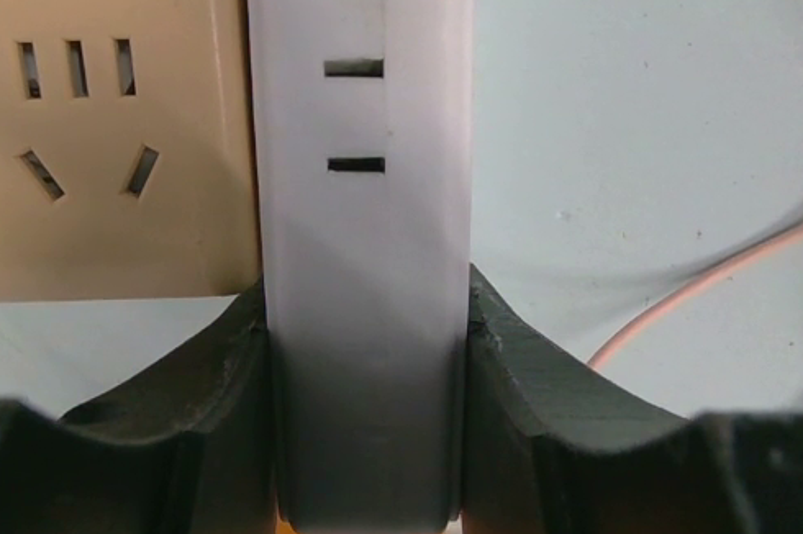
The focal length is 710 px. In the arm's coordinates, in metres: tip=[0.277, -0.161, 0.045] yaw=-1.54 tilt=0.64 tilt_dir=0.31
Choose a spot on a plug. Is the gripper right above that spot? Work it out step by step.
Plug: at (23, 28)
Spot straight below the gripper: (375, 282)
Offset right in the picture ≈ -0.033 m
Offset up in the picture ≈ 0.055 m
Picture right, in the arm's axes = (cos(yaw), sin(yaw)) = (cos(-1.54), sin(-1.54)) = (0.031, -1.000)
Picture up, in the arm's axes = (-sin(yaw), cos(yaw)) = (1.000, 0.031)
Move = offset right * picture right + offset up * picture up = -0.033 * (0.031, -1.000) + 0.055 * (1.000, 0.031) = (0.054, 0.035) m
Goal = tip + move = (0.277, -0.161) + (0.054, 0.035) = (0.331, -0.126) m
Distance to move = sqrt(0.054^2 + 0.035^2) = 0.064 m
Lined up (within 0.02 m)? 0.064 >= 0.02, so no
